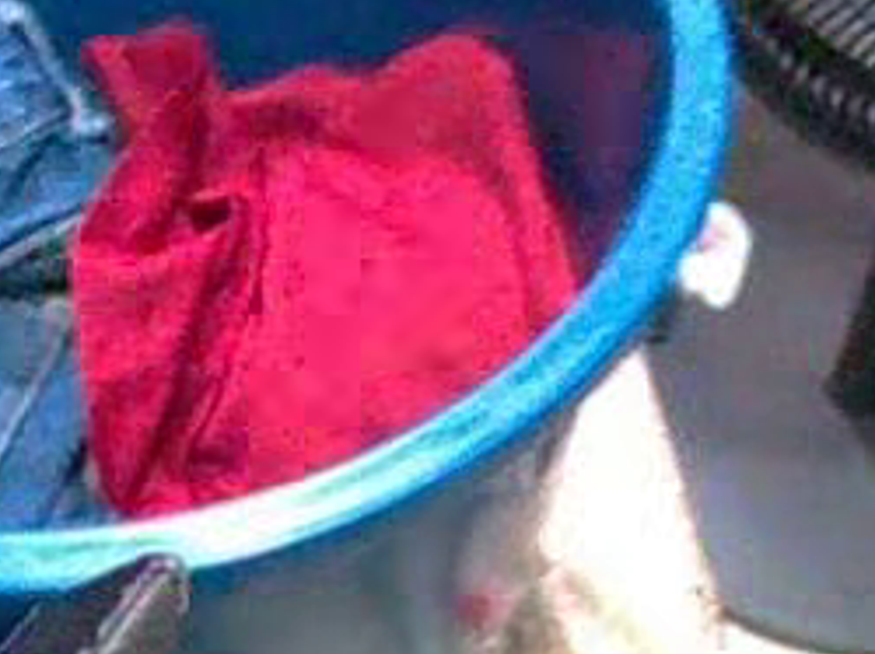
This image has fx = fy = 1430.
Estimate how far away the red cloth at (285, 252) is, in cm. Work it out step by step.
True size ≈ 13.8 cm
Endpoints: (75, 281), (554, 216)
Size in pixels = √((554 - 75)² + (281 - 216)²) = 483 px
Depth = focal length · true size / size in pixels = 1430 · 13.8 / 483 = 40.9 cm
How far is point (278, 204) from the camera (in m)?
0.443
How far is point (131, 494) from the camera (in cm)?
40.5
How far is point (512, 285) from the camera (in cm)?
40.2
